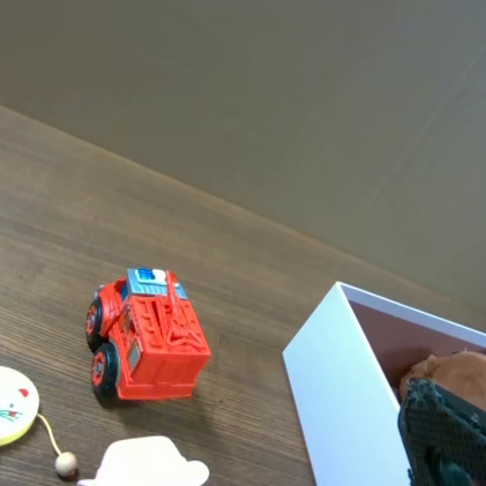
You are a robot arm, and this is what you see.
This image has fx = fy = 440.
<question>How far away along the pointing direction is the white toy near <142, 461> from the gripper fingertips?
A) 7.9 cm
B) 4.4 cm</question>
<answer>A</answer>
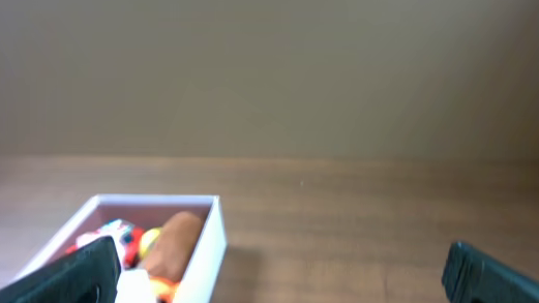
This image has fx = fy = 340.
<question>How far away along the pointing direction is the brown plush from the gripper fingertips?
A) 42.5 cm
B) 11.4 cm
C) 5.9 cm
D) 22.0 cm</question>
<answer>D</answer>
